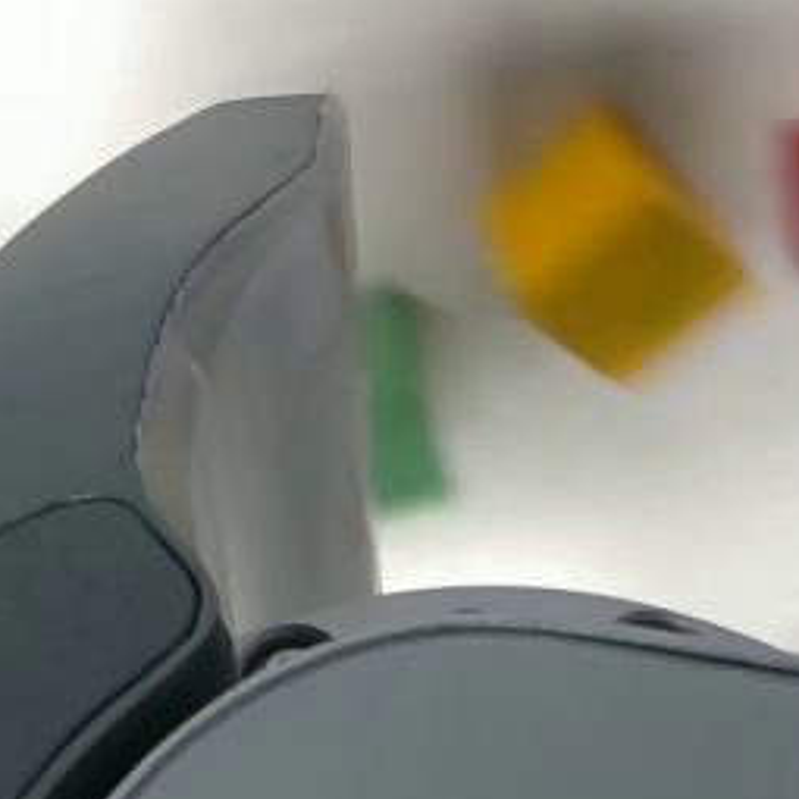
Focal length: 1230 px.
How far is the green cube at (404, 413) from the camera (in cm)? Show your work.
Physical size ≈ 5.6 cm
Edges: (397, 288), (410, 510)
Apparent size = √((410 - 397)² + (510 - 288)²) = 222 px
Depth = focal length × physical size / apparent size = 1230 × 5.6 / 222 = 31.0 cm
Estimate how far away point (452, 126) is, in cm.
29.1
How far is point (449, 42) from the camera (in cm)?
27.9
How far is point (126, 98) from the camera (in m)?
0.278
